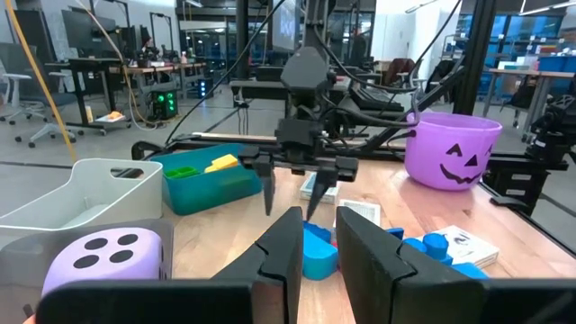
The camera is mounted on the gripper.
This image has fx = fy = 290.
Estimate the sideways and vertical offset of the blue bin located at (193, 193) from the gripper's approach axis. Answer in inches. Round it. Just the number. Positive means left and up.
(+6, -6)
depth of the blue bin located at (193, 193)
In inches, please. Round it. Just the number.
18
